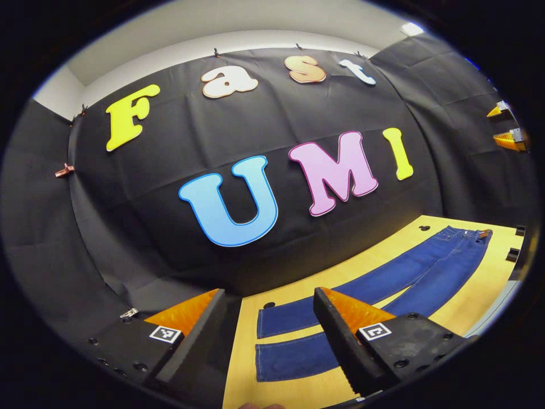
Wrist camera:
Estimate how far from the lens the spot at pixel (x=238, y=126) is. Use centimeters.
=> 55.0 cm.
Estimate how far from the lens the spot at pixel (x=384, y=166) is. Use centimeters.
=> 63.5 cm.
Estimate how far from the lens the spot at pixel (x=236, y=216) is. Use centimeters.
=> 56.0 cm.
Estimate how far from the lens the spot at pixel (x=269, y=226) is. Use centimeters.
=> 57.2 cm.
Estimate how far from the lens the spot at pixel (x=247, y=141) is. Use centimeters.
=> 55.8 cm.
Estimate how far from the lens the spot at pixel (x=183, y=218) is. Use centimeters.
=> 54.0 cm.
